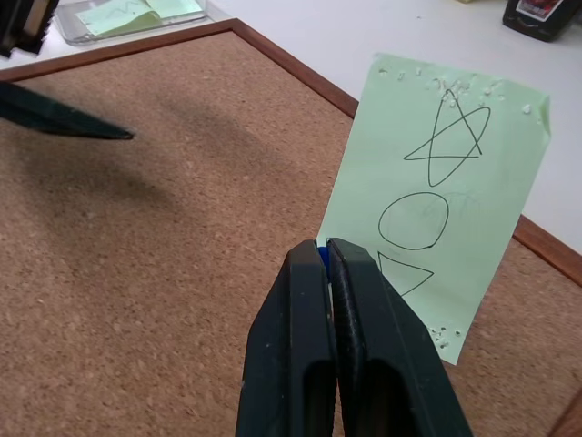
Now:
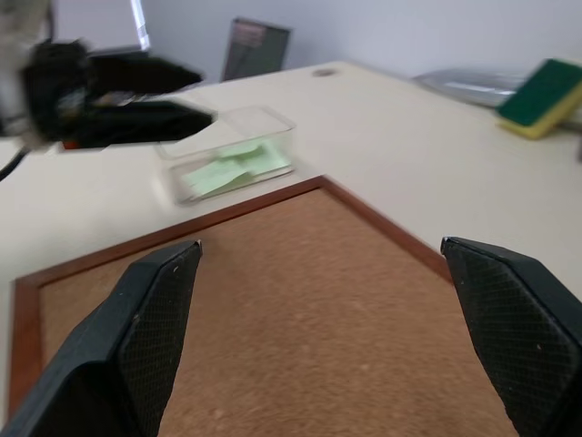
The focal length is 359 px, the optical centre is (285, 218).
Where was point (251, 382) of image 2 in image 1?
[130, 190]
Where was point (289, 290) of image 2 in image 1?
[182, 117]
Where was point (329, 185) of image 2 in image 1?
[242, 27]
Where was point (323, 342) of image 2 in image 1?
[209, 159]
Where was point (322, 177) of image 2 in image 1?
[235, 19]
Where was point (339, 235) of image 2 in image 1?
[243, 72]
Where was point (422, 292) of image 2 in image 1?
[316, 121]
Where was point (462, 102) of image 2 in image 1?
out of view
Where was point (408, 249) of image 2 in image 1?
[311, 86]
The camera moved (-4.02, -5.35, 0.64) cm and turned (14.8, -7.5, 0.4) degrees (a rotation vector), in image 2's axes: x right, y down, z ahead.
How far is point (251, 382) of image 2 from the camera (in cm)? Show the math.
In image 1: (130, 190)
Lens distortion: small
Corrected for the turn = (130, 190) rotated by (-14.8, 7.5, -0.4) degrees = (182, 284)
Parallax in y = 284 - 382 = -98 px
Pixels from centre = 284 - 218 = 66 px
Depth = (focal length * move down - pixels from centre * move ahead) / parallax = (359 * (-5.35) - 66 * 0.64) / (-98) = (-1920.65 - 42.24) / (-98) = -1962.89 / (-98) = 20.0 cm
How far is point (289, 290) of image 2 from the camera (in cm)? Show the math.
In image 1: (182, 117)
Lens distortion: small
Corrected for the turn = (182, 117) rotated by (-14.8, 7.5, -0.4) degrees = (234, 214)
Parallax in y = 214 - 290 = -76 px
Pixels from centre = 214 - 218 = -4 px
Depth = (focal length * move down - pixels from centre * move ahead) / parallax = (359 * (-5.35) - (-4) * 0.64) / (-76) = (-1920.65 - (-2.56)) / (-76) = -1918.09 / (-76) = 25.2 cm
